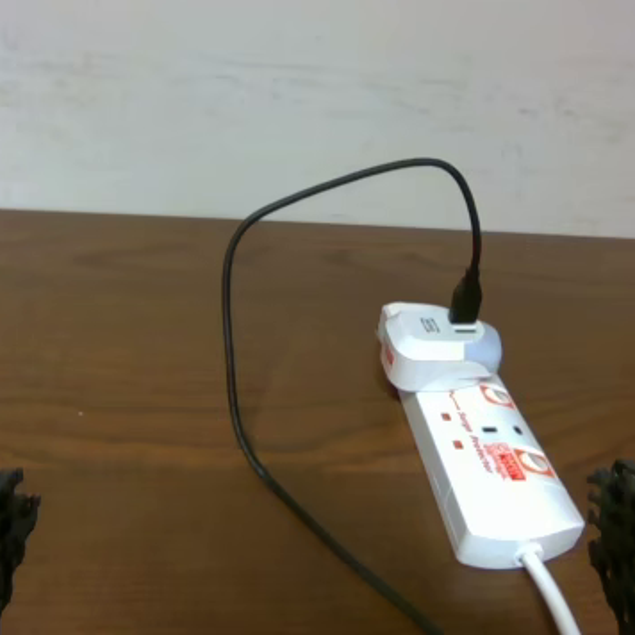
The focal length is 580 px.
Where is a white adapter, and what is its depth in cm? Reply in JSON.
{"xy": [509, 511], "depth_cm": 27.2}
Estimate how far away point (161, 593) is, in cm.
25.7
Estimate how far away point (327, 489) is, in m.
0.31
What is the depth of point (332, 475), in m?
0.32
